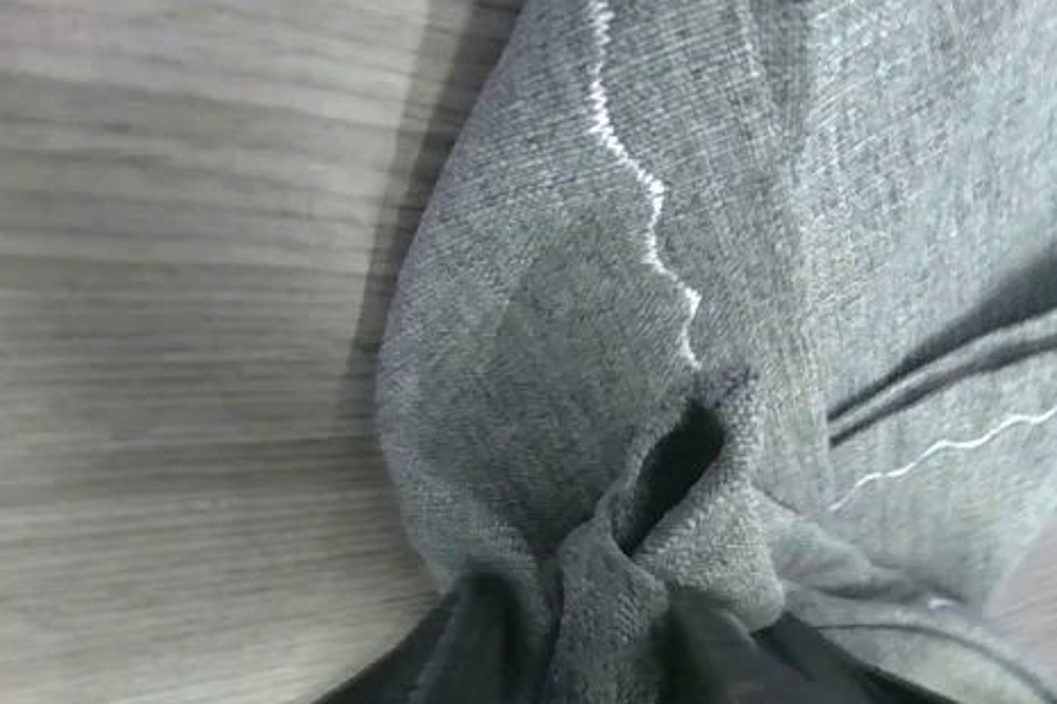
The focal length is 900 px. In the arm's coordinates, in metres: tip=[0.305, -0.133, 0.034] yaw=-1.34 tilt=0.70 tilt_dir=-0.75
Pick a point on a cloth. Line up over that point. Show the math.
Cloth: at (814, 232)
Going straight down, the gripper lands at: (511, 534)
Error right in the picture ≈ 0.068 m
Error up in the picture ≈ 0.047 m
Picture right, in the arm's axes = (cos(yaw), sin(yaw)) = (cos(-1.34), sin(-1.34)) = (0.229, -0.973)
Picture up, in the arm's axes = (-sin(yaw), cos(yaw)) = (0.973, 0.229)
Move = error right · picture right + error up · picture up = 0.068 · (0.229, -0.973) + 0.047 · (0.973, 0.229) = (0.061, -0.055) m
Target = tip + move = (0.305, -0.133) + (0.061, -0.055) = (0.366, -0.188) m
Distance to move = √(0.061² + (-0.055)²) = 0.082 m
Lined up already (within 0.02 m)? 0.082 ≥ 0.02, so no
